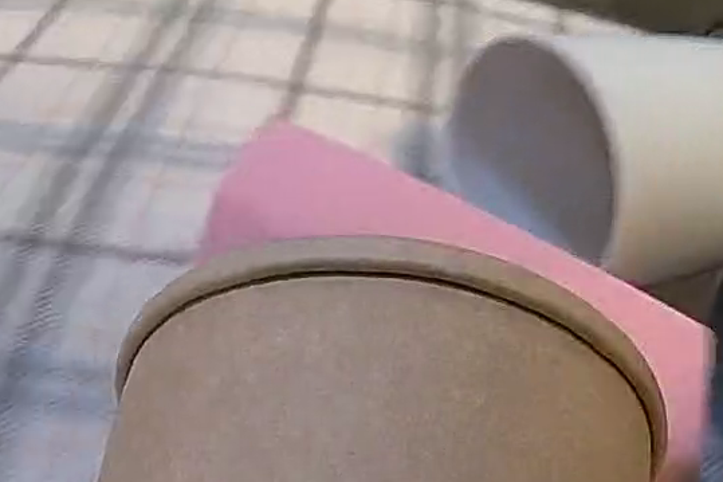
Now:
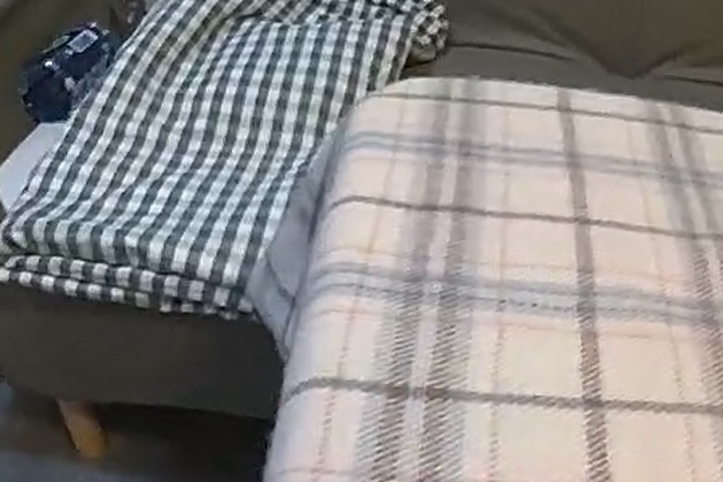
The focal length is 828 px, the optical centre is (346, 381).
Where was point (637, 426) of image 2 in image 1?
out of view
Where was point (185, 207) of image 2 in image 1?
out of view
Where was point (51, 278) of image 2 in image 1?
out of view
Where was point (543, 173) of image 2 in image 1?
[18, 16]
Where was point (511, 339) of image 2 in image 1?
out of view
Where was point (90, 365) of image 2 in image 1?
out of view
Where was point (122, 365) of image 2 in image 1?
out of view
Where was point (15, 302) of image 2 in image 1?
out of view
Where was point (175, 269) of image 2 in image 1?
out of view
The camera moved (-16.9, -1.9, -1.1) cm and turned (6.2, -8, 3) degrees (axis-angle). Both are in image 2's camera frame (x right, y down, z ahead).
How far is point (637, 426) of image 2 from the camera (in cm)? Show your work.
In image 1: out of view, so can't triangulate
Estimated depth ≈ 22.2 cm
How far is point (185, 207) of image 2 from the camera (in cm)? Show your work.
In image 1: out of view, so can't triangulate
Estimated depth ≈ 60.3 cm
